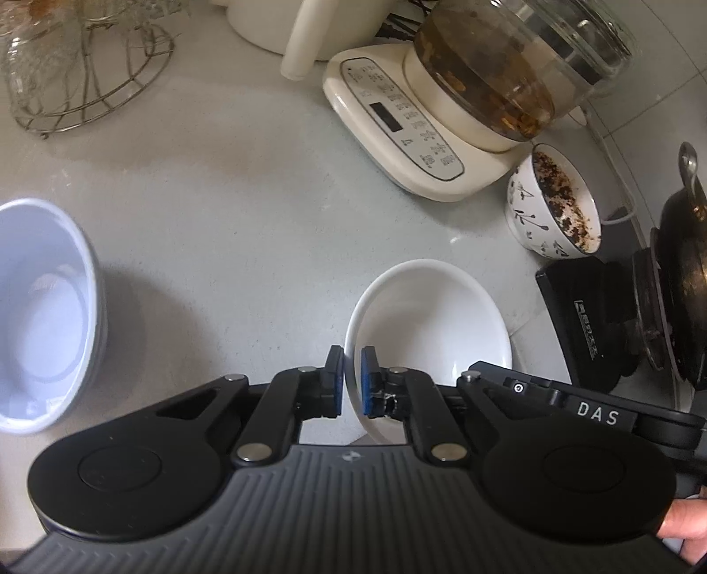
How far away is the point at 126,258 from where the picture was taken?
0.169 metres

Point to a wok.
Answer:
(681,283)

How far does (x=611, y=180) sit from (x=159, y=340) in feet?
2.548

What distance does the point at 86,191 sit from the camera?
0.544 ft

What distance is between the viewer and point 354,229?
0.778ft

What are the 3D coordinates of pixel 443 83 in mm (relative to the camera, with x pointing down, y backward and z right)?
(-159, -233, 74)

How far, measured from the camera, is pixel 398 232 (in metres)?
0.252

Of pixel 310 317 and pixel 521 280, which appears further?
pixel 521 280

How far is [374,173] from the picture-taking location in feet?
0.852

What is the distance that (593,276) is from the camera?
0.344 m

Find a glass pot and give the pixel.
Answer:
[490,62]

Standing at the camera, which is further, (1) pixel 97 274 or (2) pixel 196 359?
(2) pixel 196 359

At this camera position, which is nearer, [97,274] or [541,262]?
[97,274]

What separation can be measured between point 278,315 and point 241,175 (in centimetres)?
10.1

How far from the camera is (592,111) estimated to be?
1.802ft

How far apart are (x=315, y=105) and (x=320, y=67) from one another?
0.182 ft

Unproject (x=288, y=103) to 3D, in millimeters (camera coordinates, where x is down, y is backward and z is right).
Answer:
(-145, -248, -55)

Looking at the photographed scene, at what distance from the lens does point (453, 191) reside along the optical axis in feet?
0.789

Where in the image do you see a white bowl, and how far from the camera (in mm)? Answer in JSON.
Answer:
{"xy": [429, 322], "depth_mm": 206}

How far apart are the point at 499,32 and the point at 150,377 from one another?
12.84 inches
